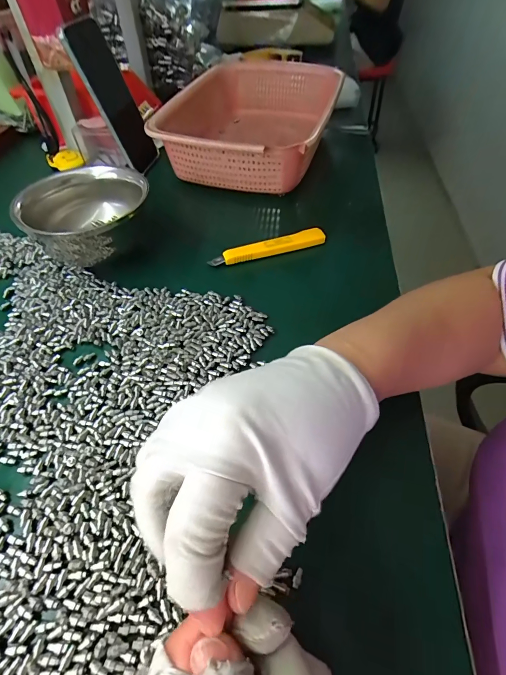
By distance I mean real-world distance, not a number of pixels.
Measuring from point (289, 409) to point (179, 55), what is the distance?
793 millimetres

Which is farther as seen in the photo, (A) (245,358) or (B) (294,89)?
(B) (294,89)

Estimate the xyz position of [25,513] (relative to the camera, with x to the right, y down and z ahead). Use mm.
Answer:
(-140, 108, 211)

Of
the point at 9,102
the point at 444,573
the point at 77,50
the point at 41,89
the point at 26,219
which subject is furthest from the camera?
the point at 9,102

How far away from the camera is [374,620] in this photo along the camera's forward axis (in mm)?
259

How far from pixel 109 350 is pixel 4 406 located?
8.4 centimetres

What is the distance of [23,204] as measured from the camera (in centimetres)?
31.3

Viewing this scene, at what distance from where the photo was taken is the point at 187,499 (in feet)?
0.40

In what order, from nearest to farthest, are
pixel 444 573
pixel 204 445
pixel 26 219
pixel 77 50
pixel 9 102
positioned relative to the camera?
pixel 204 445, pixel 444 573, pixel 26 219, pixel 77 50, pixel 9 102

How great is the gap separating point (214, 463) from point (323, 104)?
2.034 ft

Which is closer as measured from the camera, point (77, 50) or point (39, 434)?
point (39, 434)

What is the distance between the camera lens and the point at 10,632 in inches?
6.89

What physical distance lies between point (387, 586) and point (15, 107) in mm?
804

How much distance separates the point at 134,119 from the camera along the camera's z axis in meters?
0.48

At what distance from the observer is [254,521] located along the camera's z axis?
138 millimetres

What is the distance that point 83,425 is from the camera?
0.25m

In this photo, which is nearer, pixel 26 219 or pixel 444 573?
pixel 444 573

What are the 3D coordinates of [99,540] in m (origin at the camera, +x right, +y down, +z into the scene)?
(-0.090, 0.118, 0.199)

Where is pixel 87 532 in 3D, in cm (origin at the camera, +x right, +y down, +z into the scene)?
(-9.8, 11.6, 20.3)

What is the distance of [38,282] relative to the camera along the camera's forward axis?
0.34 meters

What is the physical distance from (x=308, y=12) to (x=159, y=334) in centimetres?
104.3

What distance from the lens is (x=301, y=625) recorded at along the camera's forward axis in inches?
10.19

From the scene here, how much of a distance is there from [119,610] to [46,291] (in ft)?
0.90
